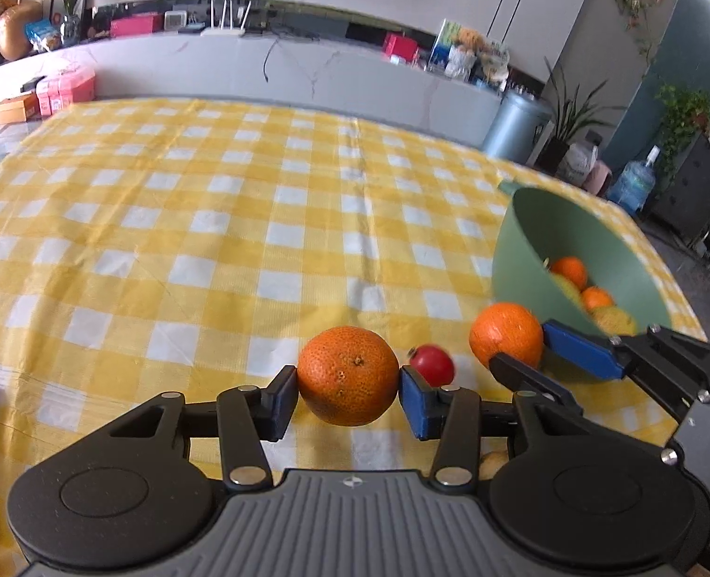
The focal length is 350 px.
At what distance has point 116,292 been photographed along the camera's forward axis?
0.199 meters

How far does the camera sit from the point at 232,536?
0.043m

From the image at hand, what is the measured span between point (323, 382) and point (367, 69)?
64.12 inches

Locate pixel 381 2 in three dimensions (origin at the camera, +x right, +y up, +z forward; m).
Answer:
(0.133, 1.416, 1.305)

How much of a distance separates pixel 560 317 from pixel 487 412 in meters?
0.141

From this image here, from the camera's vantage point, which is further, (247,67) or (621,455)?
(247,67)

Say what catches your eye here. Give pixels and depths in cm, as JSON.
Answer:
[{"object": "bowl", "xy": [520, 254], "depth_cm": 22.1}, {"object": "yellow checked tablecloth", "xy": [187, 240], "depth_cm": 24.5}, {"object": "small red fruit", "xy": [433, 365], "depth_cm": 20.7}, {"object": "orange", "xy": [348, 376], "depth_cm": 13.4}]

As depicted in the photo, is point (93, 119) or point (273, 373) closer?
point (273, 373)

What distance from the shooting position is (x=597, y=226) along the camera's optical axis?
30.6 cm

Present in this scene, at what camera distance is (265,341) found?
0.689ft

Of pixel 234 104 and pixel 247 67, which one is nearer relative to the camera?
pixel 234 104

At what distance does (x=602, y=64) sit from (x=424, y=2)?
1.260m

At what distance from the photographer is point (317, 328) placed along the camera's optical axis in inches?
8.88

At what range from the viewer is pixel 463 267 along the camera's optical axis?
309 mm

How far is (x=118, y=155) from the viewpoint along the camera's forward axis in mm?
297

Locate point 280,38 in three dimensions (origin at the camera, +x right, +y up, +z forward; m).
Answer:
(-0.331, 1.127, 1.259)

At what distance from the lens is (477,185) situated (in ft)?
1.430

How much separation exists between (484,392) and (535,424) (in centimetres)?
16.1
